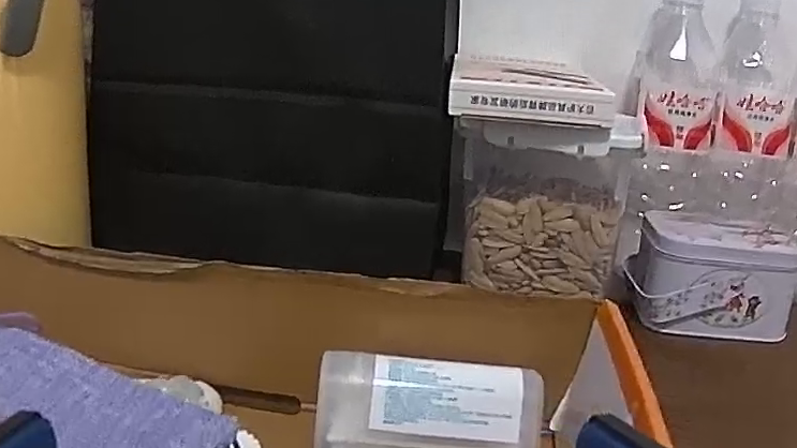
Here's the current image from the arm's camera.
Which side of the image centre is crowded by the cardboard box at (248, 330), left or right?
Left
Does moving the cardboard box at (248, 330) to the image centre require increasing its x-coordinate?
Yes
